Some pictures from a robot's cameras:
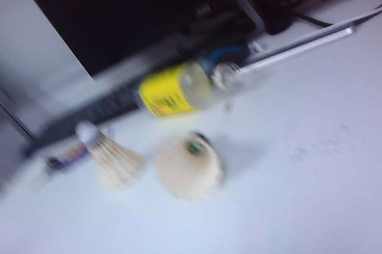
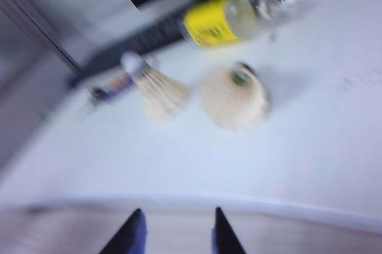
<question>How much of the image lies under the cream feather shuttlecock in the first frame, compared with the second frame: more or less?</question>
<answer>Less</answer>
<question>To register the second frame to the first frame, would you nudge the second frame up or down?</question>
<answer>Down</answer>
